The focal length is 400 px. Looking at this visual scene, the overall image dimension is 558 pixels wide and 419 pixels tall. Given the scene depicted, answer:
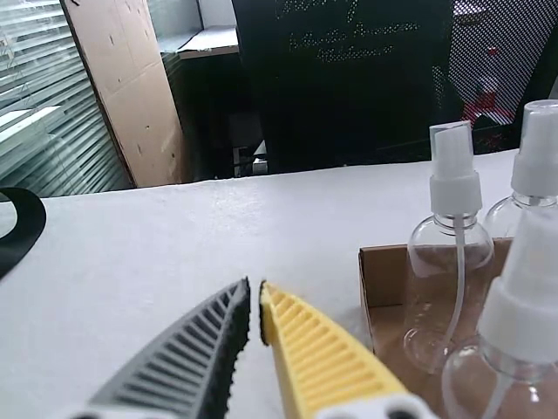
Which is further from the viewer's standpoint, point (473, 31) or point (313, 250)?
point (473, 31)

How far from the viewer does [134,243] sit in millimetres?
416

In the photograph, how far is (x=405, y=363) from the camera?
0.255 metres

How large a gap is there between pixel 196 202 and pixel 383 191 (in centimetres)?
21.7

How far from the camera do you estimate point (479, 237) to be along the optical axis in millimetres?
189

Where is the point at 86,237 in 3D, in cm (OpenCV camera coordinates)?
(-20.2, 3.4, 43.3)

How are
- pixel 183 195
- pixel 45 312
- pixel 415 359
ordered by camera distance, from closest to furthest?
pixel 415 359
pixel 45 312
pixel 183 195

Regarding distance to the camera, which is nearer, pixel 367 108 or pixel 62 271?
pixel 62 271

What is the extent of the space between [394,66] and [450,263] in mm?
451

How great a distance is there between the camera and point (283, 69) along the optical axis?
1.926 ft

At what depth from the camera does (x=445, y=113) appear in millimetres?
612

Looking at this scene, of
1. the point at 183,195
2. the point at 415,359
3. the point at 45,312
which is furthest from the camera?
the point at 183,195

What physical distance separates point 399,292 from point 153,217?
283mm

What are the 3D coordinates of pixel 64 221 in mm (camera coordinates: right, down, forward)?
(-241, 17, 463)

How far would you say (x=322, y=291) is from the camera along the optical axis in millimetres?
331

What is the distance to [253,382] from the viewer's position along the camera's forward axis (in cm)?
25.6

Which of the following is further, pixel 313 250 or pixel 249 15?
pixel 249 15

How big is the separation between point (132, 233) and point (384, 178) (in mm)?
298

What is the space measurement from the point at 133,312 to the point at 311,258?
0.162 m

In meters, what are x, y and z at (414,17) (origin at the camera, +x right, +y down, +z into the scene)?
(0.189, -0.251, 0.528)

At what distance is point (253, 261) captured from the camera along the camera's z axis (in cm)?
37.4

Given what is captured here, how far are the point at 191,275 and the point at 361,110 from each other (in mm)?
390

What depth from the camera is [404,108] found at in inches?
23.96
